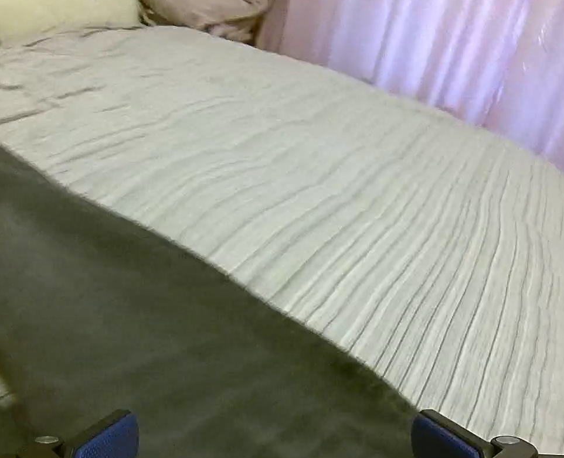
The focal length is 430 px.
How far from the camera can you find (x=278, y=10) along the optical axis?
1.988 metres

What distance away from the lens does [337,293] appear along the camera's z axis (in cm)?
41.5

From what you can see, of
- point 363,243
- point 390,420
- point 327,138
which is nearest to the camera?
point 390,420

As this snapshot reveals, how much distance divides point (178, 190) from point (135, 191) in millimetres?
52

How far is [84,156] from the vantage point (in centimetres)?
55.8

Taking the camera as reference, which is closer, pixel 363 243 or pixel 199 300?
pixel 199 300

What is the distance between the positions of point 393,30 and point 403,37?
0.177 feet

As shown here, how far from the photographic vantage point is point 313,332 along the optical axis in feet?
1.167

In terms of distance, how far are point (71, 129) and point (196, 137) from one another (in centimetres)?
20.4

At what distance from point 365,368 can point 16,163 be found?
0.507 metres

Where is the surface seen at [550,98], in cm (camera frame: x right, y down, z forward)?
(112.3, -60.7, 156.0)

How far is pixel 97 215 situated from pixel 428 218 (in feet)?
1.378

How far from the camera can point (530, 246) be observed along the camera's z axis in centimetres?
59.1

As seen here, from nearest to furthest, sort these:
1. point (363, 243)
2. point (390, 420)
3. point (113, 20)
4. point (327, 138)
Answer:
point (390, 420) → point (363, 243) → point (327, 138) → point (113, 20)

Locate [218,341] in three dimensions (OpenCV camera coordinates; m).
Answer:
(-0.048, 0.084, 0.322)

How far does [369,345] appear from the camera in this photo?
365mm

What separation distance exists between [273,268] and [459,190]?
42.4 centimetres

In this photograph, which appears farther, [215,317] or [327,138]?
[327,138]

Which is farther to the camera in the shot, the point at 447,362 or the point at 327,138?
the point at 327,138

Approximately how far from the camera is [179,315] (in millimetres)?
338

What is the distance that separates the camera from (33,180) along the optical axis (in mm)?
482

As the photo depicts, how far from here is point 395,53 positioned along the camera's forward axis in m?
1.835

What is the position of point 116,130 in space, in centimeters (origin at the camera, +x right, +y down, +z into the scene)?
(-25.3, -16.2, 64.5)
